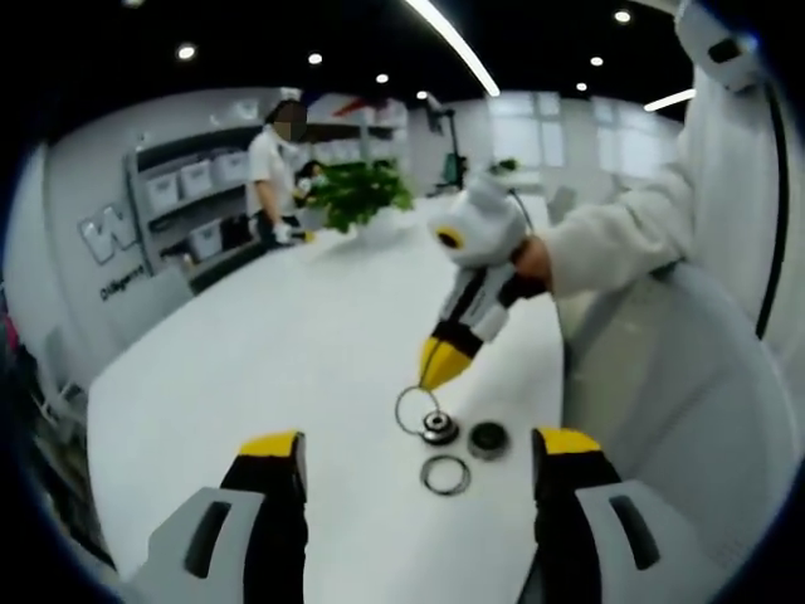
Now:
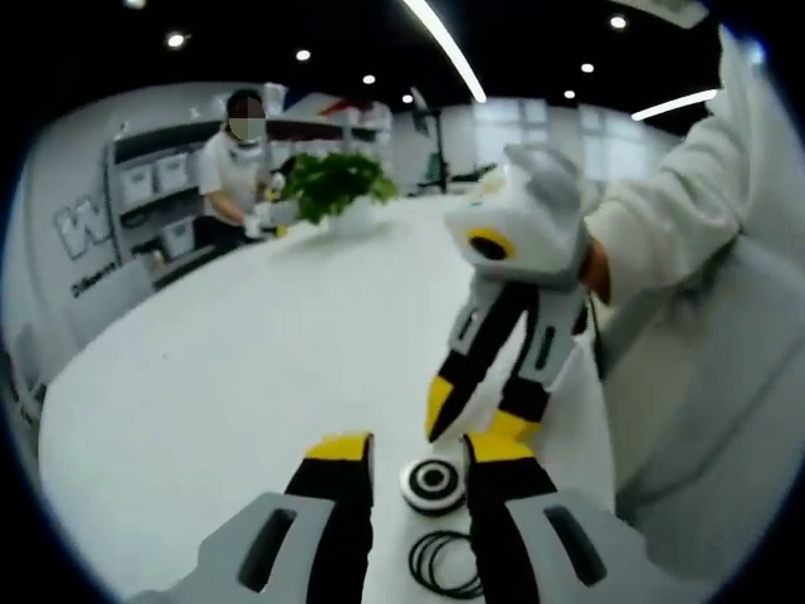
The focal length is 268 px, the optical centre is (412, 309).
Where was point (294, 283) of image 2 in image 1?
[332, 289]
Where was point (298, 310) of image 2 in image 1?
[339, 312]
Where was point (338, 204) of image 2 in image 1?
[364, 214]
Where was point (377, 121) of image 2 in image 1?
[393, 119]
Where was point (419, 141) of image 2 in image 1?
[435, 139]
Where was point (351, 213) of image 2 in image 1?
[375, 222]
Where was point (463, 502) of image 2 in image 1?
[455, 438]
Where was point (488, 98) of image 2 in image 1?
[502, 92]
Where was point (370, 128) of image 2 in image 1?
[386, 127]
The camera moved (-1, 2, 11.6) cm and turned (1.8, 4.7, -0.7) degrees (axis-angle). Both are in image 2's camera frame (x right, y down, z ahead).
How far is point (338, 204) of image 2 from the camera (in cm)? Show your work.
In image 1: (364, 214)
Lens distortion: too large to triangulate
Depth by eye ≈ 71.1 cm
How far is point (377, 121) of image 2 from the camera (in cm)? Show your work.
In image 1: (393, 119)
Lens distortion: too large to triangulate
Depth by eye ≈ 342.6 cm
